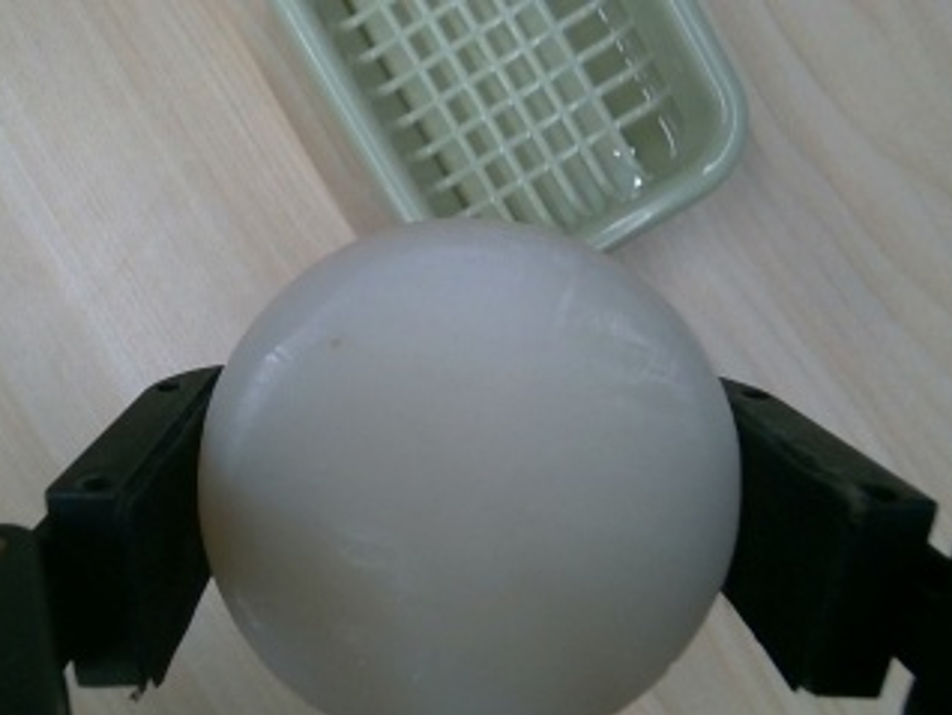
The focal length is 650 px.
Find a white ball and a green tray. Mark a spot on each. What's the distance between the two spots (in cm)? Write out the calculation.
White ball: at (465, 477), depth ≈ 7.1 cm
Green tray: at (531, 103), depth ≈ 17.4 cm
Gap across the image ≈ 8.7 cm
Depth gap = 17.4 - 7.1 = 10.3 cm
Distance = sqrt(gap across the image^2 + depth gap^2) = sqrt(8.7^2 + 10.3^2) = 13.5 cm
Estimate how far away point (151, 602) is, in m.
0.070
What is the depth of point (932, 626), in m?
0.063
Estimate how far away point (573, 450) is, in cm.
7.1
